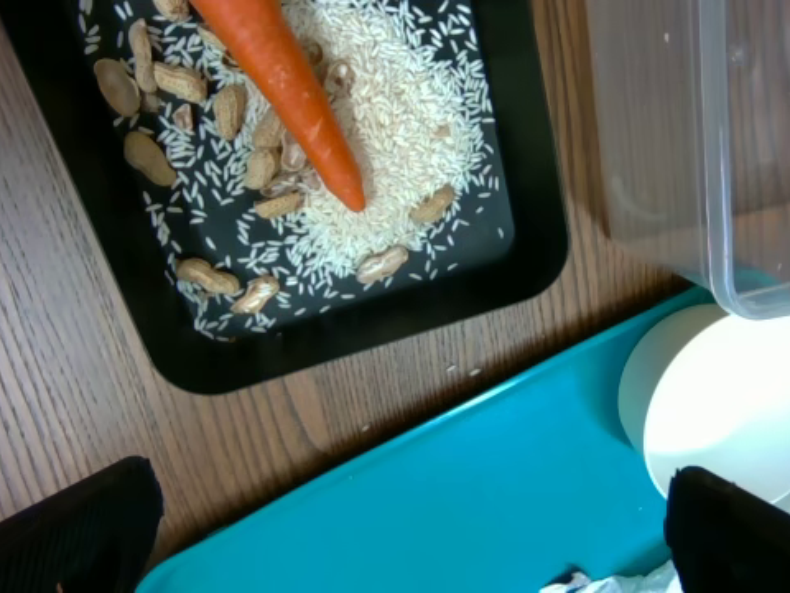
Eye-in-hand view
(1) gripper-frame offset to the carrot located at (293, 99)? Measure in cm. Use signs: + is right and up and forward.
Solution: -4.7, 5.0, 15.1
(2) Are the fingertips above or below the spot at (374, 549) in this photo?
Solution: above
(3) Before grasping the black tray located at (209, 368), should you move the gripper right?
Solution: nope
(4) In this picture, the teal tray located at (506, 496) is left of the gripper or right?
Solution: right
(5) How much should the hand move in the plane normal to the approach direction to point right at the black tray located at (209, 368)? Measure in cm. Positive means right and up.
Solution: -9.3, -6.3
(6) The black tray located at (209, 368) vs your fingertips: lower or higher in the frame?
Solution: higher
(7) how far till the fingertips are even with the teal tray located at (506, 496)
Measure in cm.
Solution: 16.0
